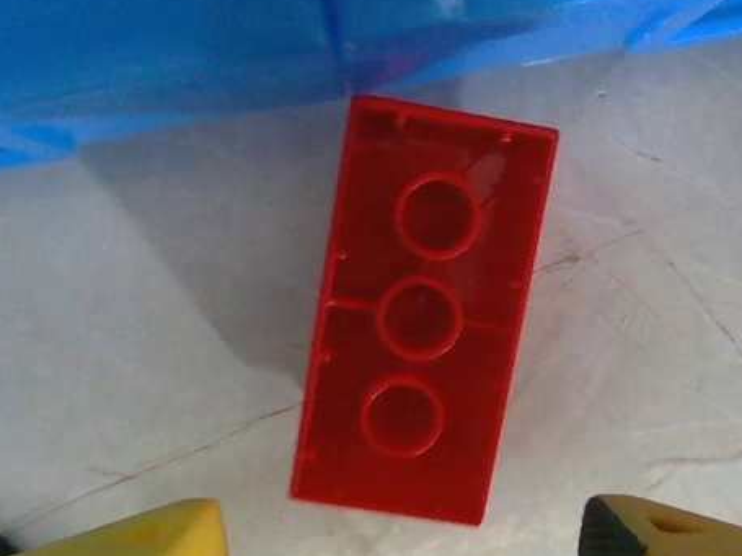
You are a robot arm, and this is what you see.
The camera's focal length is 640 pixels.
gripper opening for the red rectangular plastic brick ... 3.1 centimeters
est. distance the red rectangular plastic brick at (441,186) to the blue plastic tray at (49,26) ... 5.6 centimeters
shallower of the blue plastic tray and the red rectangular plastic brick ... the blue plastic tray
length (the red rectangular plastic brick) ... 6.3 centimeters
